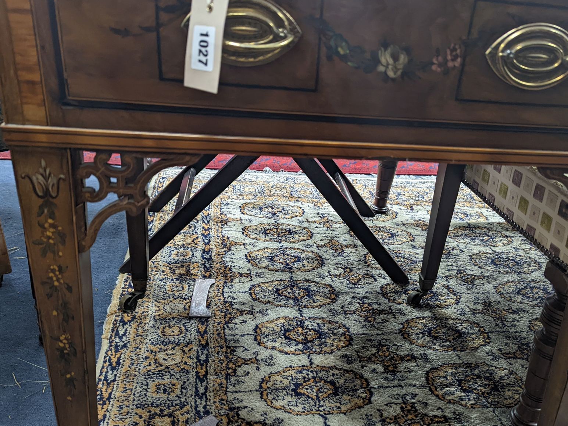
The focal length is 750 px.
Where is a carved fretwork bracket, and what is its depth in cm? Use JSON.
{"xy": [120, 184], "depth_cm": 69.2}
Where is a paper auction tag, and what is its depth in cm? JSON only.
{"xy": [205, 40], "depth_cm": 63.2}
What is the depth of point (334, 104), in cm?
68.1
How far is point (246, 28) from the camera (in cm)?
63.9
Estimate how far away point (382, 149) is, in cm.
70.3
